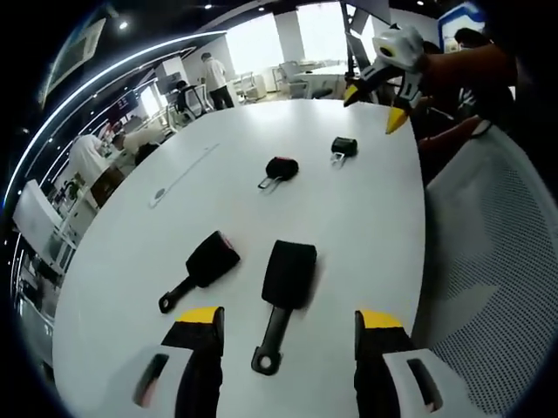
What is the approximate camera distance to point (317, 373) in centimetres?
14.2

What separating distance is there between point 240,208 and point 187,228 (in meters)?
0.111

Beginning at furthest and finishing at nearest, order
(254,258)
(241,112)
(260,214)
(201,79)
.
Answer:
(201,79)
(241,112)
(260,214)
(254,258)

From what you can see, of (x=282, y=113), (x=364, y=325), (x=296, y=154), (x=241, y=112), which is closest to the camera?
(x=364, y=325)

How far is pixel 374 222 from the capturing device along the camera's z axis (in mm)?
243

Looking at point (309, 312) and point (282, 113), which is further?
point (282, 113)

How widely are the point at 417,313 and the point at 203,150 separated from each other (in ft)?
2.145

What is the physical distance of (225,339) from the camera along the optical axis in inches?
7.06

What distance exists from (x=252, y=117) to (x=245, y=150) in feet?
0.971

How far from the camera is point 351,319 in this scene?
0.173 meters

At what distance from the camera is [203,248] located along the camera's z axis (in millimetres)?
233

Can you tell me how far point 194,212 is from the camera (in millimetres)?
329

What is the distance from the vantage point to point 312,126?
0.469 meters

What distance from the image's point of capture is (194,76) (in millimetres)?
2217

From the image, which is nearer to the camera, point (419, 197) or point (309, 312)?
point (309, 312)

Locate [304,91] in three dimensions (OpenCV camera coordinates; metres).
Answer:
(0.245, -1.784, 2.065)

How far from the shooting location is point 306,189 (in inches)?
12.19

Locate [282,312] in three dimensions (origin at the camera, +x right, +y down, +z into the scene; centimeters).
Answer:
(-0.5, 10.0, 18.7)

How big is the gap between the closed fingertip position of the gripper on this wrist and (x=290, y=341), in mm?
89

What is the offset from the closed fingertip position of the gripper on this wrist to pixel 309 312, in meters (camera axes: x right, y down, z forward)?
(0.022, 0.042, 0.072)

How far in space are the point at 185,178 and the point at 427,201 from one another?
556mm

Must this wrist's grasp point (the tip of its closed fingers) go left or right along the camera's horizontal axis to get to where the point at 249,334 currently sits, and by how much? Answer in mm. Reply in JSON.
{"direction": "left", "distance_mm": 46}

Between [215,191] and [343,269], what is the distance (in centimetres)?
28.8

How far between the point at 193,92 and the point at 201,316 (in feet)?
10.373

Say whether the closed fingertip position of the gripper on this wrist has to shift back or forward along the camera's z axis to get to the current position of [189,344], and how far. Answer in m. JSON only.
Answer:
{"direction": "back", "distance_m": 0.054}

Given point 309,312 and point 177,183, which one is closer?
point 309,312

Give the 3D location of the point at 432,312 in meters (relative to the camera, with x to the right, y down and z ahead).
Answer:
(0.179, 0.111, 0.154)
